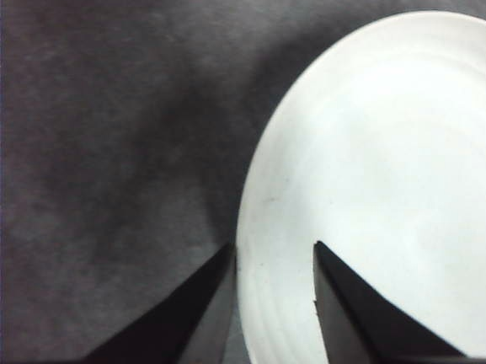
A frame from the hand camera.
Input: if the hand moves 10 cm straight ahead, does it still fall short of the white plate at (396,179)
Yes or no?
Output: No.
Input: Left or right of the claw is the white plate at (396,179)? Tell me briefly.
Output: Right, I think.
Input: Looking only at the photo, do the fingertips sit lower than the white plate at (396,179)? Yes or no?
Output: Yes.
